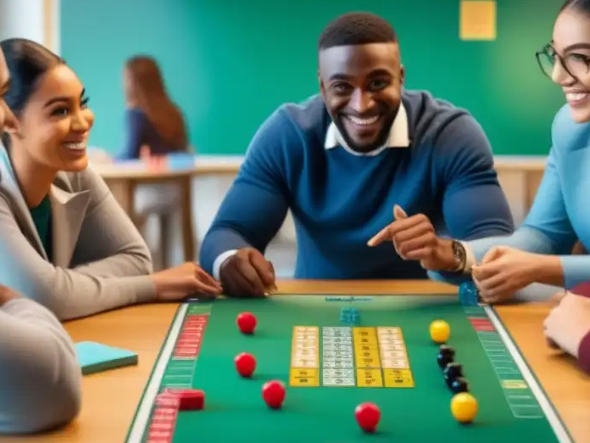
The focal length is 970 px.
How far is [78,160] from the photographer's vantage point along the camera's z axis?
1912 mm

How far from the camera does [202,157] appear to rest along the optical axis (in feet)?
17.0

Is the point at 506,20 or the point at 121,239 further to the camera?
the point at 506,20

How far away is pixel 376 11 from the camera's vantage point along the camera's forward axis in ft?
16.7

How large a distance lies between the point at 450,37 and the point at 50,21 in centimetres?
212

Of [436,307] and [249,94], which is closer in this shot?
[436,307]

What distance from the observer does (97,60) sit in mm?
5159

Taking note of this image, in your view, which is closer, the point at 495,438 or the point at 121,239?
the point at 495,438

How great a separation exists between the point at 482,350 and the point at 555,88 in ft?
12.1

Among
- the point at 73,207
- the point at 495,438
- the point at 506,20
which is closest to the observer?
the point at 495,438

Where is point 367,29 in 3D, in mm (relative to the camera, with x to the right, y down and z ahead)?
(171, -452, 2270)

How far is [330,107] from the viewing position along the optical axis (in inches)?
93.0

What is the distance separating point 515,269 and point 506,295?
6 cm

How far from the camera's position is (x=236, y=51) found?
512 cm

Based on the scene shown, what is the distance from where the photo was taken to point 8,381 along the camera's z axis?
122 cm

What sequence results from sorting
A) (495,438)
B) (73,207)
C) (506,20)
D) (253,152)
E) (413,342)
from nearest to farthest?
(495,438)
(413,342)
(73,207)
(253,152)
(506,20)

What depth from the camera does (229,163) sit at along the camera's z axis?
5185 millimetres

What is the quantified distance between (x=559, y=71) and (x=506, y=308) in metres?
0.48

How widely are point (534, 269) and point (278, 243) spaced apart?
3240mm

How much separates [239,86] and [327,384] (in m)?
3.82

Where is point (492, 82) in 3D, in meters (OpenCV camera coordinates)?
(1.04, -0.73, 5.07)

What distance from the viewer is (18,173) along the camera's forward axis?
6.27ft

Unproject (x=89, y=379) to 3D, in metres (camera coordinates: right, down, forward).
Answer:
(-0.31, 0.24, 1.50)
